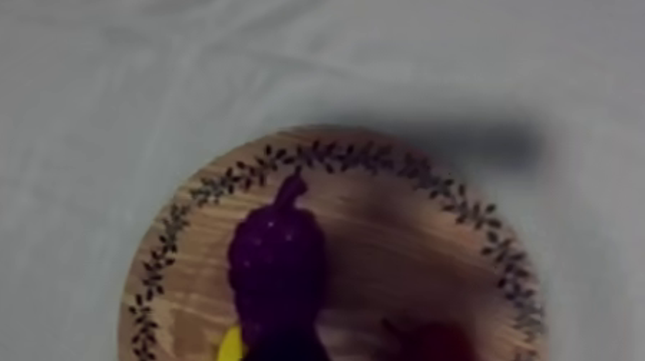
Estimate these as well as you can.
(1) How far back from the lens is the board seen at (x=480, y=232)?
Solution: 352 millimetres
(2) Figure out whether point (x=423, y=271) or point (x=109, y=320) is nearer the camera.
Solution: Point (x=423, y=271)
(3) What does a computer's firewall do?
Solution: Filters network traffic to block threats.
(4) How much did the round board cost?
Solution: Can't tell from the photo.
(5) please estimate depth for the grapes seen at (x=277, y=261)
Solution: 359 millimetres
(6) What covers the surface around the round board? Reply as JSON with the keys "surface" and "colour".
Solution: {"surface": "cloth", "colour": "pale grey"}
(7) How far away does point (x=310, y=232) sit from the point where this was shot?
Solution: 374 millimetres
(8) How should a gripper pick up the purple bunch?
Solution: Gently, around its sides.
